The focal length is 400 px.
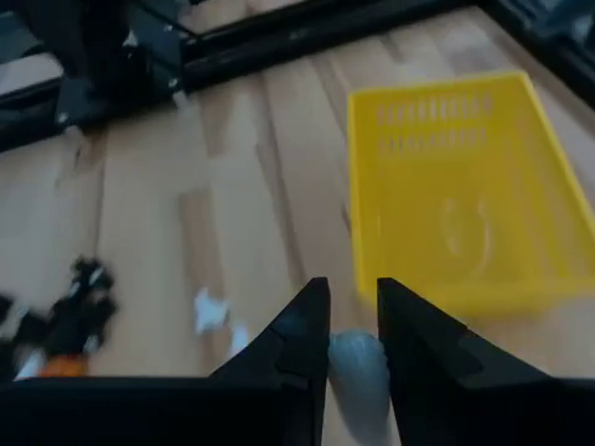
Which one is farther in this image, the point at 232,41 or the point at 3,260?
the point at 232,41

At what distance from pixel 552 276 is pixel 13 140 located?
18.58 inches

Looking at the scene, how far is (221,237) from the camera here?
0.293 meters

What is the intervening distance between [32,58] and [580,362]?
2.065 feet

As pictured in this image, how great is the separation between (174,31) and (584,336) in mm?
435

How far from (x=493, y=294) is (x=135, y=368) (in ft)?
0.684

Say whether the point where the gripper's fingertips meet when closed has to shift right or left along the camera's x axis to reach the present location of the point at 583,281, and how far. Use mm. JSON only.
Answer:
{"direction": "right", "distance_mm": 107}

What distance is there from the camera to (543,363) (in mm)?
202

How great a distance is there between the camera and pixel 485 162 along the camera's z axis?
275 millimetres

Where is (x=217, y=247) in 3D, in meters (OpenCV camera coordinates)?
(-0.057, 0.017, 0.289)

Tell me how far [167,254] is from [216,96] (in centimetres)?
17.8

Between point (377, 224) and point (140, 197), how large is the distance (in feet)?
0.639

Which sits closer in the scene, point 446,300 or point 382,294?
point 382,294

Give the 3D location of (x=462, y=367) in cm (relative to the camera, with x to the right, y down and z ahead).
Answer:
(2.5, 2.2, 6.0)

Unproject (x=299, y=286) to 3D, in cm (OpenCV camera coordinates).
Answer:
(0.1, 4.1, 25.7)

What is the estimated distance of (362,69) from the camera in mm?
371

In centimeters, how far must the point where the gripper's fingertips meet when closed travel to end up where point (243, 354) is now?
5.0

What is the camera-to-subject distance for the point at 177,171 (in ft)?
1.123

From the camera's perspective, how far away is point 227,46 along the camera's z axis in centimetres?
41.5

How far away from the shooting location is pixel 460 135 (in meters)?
0.276

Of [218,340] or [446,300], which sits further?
[218,340]

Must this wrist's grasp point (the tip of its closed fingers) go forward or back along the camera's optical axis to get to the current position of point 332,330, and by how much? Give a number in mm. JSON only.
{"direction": "forward", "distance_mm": 128}

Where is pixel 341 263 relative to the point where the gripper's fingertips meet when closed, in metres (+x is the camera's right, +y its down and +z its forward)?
(0.014, 0.007, 0.152)

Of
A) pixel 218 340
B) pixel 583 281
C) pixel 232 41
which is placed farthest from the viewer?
pixel 232 41

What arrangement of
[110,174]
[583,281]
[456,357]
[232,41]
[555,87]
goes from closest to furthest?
[456,357] → [583,281] → [555,87] → [110,174] → [232,41]

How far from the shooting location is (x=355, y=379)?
0.302 ft

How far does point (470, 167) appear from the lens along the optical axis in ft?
0.910
